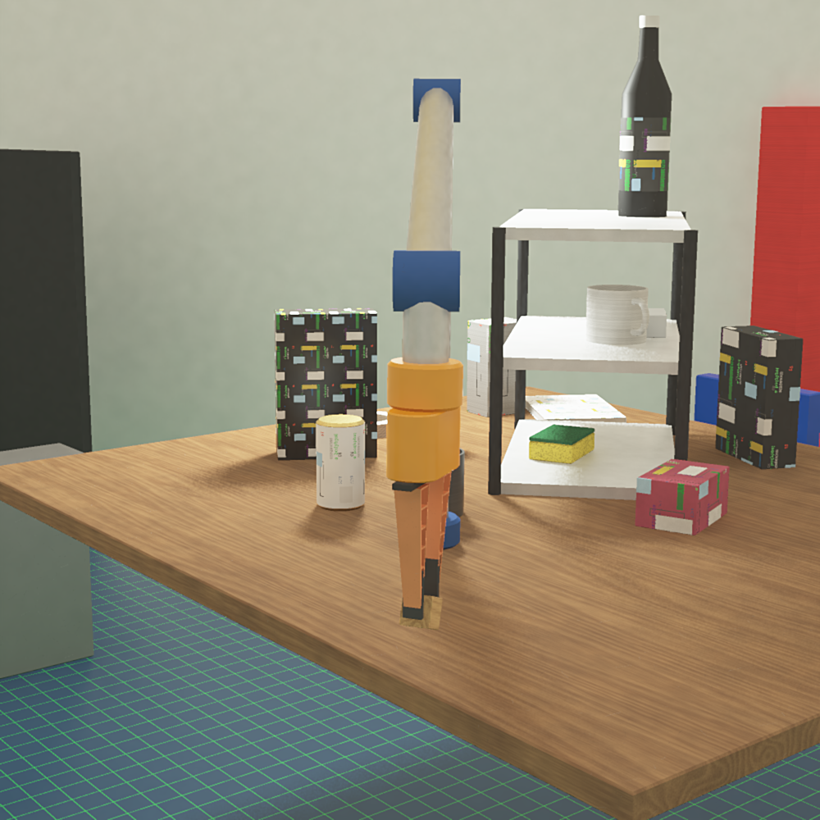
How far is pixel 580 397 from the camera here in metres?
2.62

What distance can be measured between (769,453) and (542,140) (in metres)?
3.22

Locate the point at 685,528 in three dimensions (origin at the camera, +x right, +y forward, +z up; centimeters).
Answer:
(35.3, 178.4, -15.2)

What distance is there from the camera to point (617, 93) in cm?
511.8

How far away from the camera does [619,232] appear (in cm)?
188.1

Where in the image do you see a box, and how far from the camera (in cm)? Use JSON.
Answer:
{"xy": [758, 396], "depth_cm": 212.5}

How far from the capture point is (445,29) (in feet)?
16.76

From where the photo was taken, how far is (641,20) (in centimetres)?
210.1

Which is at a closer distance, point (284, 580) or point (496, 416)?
point (284, 580)

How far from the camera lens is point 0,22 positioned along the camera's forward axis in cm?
519.5

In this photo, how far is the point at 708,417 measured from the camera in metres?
4.28

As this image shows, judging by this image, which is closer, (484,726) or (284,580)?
(484,726)

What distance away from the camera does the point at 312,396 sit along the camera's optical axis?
2159 mm

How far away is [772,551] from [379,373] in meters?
3.72

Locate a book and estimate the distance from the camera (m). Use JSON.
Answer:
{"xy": [572, 408], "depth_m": 2.506}

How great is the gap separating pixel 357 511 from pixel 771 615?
0.61m

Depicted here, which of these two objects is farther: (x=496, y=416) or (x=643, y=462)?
(x=643, y=462)

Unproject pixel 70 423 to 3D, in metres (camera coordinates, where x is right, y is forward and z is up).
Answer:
(-1.107, 4.535, -0.044)

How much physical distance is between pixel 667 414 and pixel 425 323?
1.25 meters
